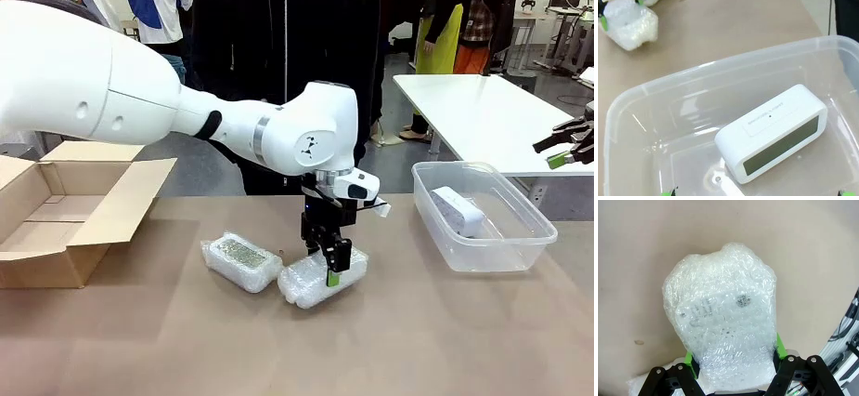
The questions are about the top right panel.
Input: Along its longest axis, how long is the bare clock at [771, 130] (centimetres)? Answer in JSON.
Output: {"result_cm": 13.2}
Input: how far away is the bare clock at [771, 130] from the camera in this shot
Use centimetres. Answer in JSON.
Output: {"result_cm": 32.0}
